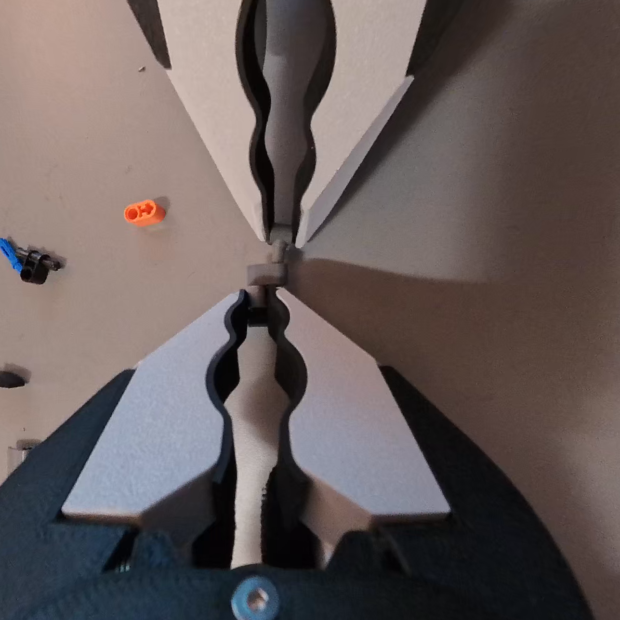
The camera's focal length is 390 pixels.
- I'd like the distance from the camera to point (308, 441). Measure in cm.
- 7.5 cm
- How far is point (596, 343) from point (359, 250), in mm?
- 84 mm
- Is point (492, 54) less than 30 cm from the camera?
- yep
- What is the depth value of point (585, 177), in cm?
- 14.6 cm
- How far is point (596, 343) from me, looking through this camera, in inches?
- 5.6 in
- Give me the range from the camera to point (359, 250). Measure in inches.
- 6.1 in
